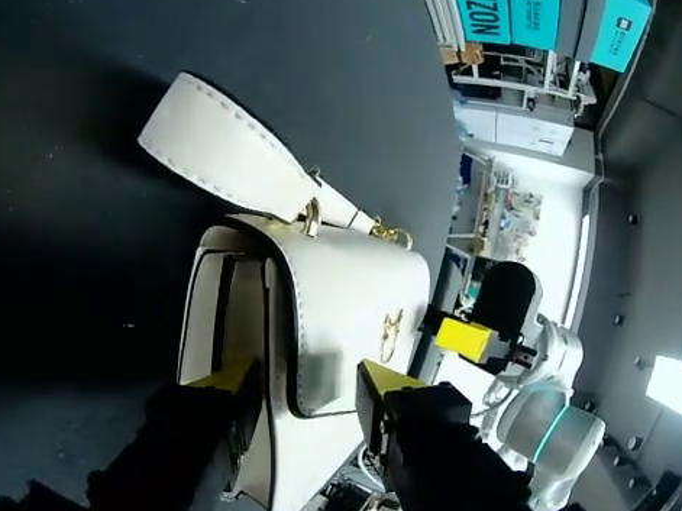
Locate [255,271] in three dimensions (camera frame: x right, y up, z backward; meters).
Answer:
(-0.028, -0.005, -0.098)

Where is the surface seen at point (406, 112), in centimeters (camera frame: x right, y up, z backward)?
(6.7, 14.0, -27.4)

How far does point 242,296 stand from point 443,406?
72mm

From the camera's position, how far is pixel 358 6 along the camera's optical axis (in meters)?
0.16

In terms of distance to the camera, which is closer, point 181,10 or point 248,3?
point 181,10

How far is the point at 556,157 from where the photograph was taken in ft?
13.48

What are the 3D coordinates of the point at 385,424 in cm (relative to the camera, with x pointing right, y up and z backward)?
(1.4, -4.7, -7.6)

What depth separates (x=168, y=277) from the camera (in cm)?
9.5

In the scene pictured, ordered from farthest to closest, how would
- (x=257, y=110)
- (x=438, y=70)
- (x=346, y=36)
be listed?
1. (x=438, y=70)
2. (x=346, y=36)
3. (x=257, y=110)

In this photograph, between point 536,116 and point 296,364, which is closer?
point 296,364

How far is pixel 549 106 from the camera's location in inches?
131.84

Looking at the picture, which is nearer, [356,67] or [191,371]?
[191,371]

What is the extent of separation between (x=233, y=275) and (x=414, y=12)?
0.35 meters

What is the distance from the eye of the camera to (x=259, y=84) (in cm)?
11.1

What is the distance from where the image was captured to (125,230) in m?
0.08

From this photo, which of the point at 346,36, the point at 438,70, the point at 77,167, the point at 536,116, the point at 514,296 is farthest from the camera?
the point at 536,116

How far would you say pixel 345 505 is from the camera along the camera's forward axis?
2.38m

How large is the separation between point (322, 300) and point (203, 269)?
0.04m

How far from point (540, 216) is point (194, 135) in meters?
5.92

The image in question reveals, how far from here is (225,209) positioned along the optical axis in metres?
0.11

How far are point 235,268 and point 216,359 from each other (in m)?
0.04

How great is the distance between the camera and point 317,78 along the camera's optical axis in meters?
0.14

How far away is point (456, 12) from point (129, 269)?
3.113 ft
